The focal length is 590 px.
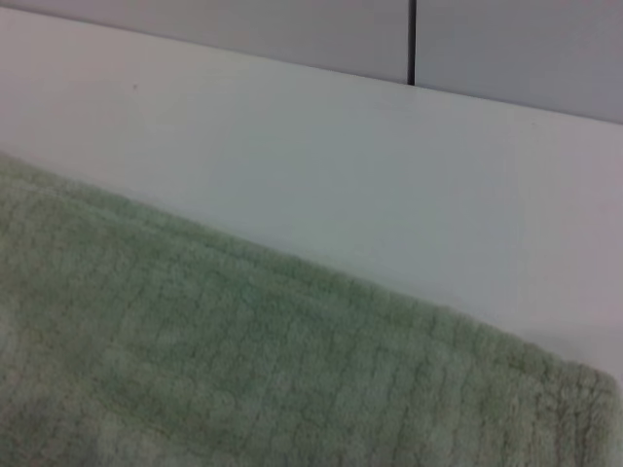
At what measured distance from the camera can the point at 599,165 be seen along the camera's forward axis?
0.27 meters

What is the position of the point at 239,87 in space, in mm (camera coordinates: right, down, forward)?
(-42, -80, 319)

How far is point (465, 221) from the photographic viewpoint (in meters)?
0.26

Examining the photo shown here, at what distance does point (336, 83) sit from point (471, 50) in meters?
0.07

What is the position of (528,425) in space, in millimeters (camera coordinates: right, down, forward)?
(73, 67, 208)

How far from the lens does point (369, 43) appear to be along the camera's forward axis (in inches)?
11.59

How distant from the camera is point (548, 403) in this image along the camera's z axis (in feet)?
0.69

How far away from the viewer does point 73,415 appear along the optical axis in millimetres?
225

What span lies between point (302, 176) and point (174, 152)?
0.07 meters

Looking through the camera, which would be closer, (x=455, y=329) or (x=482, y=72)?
(x=455, y=329)

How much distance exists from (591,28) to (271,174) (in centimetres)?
15.1

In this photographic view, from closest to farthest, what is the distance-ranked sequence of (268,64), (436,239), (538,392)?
(538,392)
(436,239)
(268,64)

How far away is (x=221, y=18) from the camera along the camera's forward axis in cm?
31.8

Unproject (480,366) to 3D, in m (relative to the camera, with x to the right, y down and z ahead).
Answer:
(0.060, 0.049, 0.221)

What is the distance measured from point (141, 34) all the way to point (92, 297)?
177 millimetres

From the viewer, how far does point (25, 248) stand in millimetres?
268

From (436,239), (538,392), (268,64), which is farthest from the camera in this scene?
(268,64)

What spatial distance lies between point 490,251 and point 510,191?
0.03 metres

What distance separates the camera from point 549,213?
256mm

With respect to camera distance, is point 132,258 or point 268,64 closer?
point 132,258

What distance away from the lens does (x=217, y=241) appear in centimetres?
26.3

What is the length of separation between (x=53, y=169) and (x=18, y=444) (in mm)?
138
